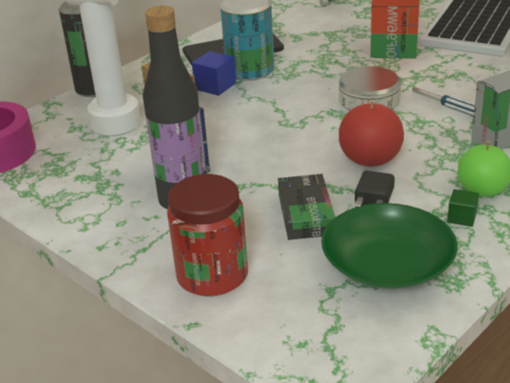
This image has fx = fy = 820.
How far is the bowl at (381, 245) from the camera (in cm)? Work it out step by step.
Physical size: about 13.5 cm
Edges: (322, 245), (457, 245)
Size in pixels = 457 - 322 = 135 px
Depth = focal length * physical size / size in pixels = 820 * 13.5 / 135 = 82.0 cm
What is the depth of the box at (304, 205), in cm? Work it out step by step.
Physical size: about 5.5 cm
Edges: (282, 210), (330, 201)
Size in pixels = sqrt((330 - 282)^2 + (210 - 201)^2) = 49 px
Depth = focal length * physical size / size in pixels = 820 * 5.5 / 49 = 92.0 cm
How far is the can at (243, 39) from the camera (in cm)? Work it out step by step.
Physical size: about 7.2 cm
Edges: (223, 41), (272, 38)
Size in pixels = sqrt((272 - 223)^2 + (41 - 38)^2) = 49 px
Depth = focal length * physical size / size in pixels = 820 * 7.2 / 49 = 120.5 cm
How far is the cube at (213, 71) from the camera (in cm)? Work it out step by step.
Physical size: about 6.4 cm
Edges: (212, 52), (215, 94)
Size in pixels = sqrt((215 - 212)^2 + (94 - 52)^2) = 42 px
Depth = focal length * physical size / size in pixels = 820 * 6.4 / 42 = 125.0 cm
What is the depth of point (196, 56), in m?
1.277
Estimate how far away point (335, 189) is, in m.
0.964
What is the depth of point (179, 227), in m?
0.774
